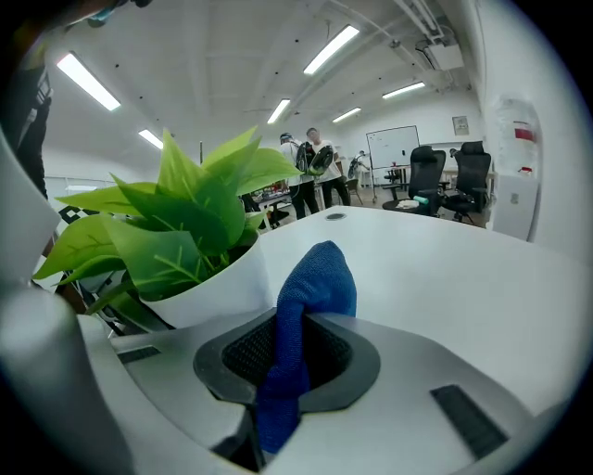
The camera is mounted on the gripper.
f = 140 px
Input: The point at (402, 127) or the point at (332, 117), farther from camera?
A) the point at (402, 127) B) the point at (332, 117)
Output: B
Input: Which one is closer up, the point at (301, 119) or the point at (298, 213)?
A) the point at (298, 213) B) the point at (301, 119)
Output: A
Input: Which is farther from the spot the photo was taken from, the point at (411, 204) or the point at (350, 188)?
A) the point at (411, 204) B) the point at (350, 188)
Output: B
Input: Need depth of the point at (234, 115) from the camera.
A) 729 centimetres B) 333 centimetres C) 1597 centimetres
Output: B
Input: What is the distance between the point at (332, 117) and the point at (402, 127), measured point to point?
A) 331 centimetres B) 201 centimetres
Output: A
